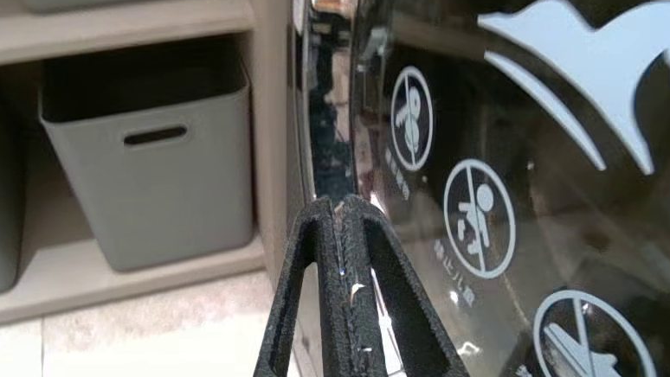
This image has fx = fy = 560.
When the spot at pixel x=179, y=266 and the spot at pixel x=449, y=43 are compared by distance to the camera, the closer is the spot at pixel x=449, y=43.
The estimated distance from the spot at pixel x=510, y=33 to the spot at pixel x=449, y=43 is 3.8 centimetres.
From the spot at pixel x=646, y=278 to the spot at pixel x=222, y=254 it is 76.0 centimetres.
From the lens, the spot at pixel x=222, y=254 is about 88.7 centimetres away.
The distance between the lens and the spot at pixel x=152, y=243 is 82.1 centimetres.
